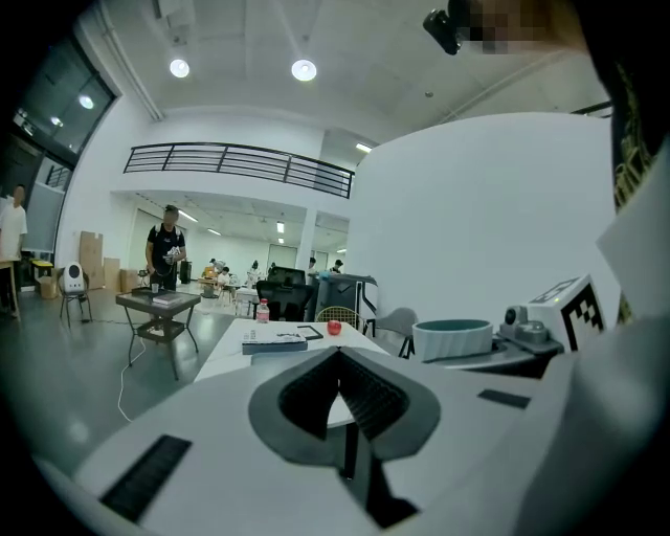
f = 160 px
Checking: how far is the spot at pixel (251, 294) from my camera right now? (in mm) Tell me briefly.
The spot at pixel (251, 294) has a depth from the camera of 2907 mm.

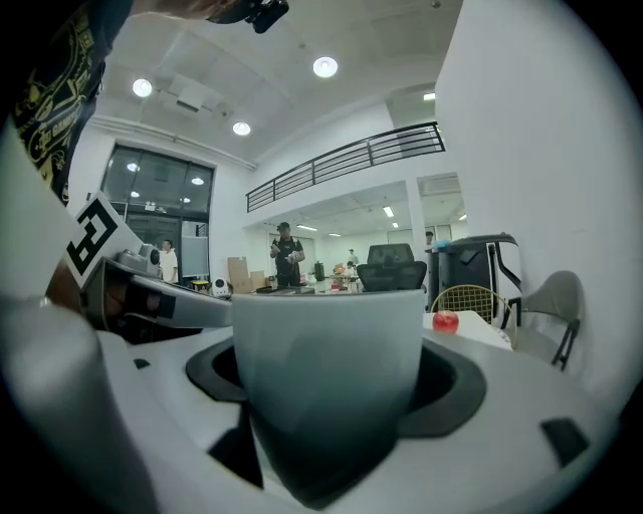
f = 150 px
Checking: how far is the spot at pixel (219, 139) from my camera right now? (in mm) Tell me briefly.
The spot at pixel (219, 139) has a depth from the camera of 3662 mm.

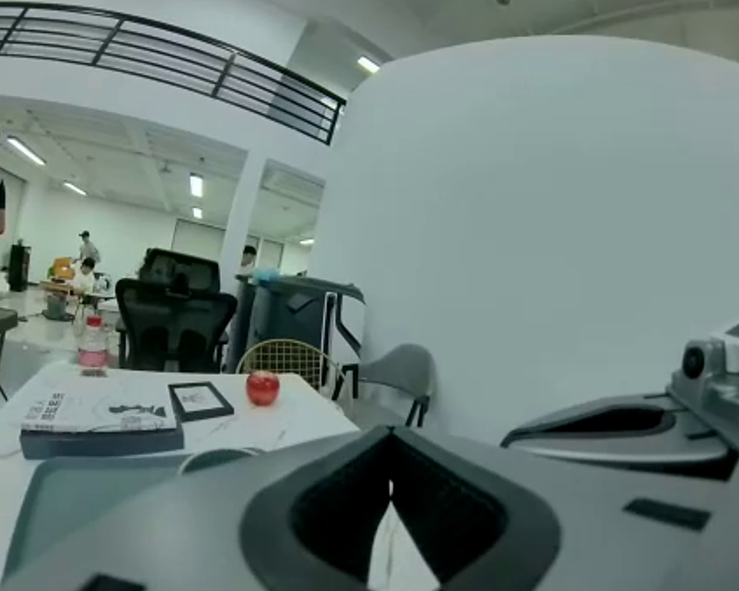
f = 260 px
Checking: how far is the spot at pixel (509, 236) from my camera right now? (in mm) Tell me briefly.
The spot at pixel (509, 236) has a depth from the camera of 1161 mm.

